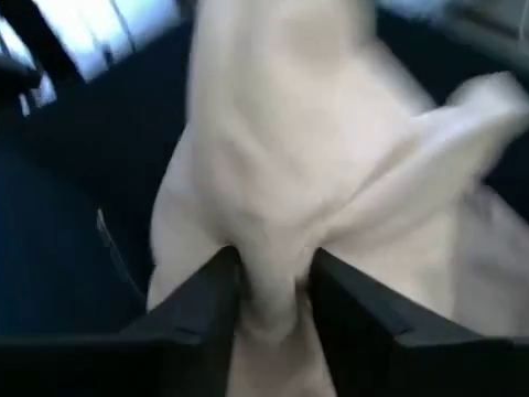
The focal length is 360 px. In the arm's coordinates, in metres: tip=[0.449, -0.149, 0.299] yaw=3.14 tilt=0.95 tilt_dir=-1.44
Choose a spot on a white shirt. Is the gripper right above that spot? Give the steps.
White shirt: pixel (272, 270)
Spot straight below the gripper: (271, 260)
Gap right in the picture ≈ 0.001 m
Gap up in the picture ≈ -0.008 m
Picture right, in the arm's axes = (cos(yaw), sin(yaw)) = (cos(3.14), sin(3.14)) = (-1.000, 0.002)
Picture up, in the arm's axes = (-sin(yaw), cos(yaw)) = (-0.002, -1.000)
Move = gap right · picture right + gap up · picture up = 0.001 · (-1.000, 0.002) + (-0.008) · (-0.002, -1.000) = (-0.001, 0.008) m
Target = tip + move = (0.449, -0.149) + (-0.001, 0.008) = (0.448, -0.141) m
Length of the move = √((-0.001)² + 0.008²) = 0.008 m
Lined up (within 0.02 m)? 0.008 < 0.02, so yes
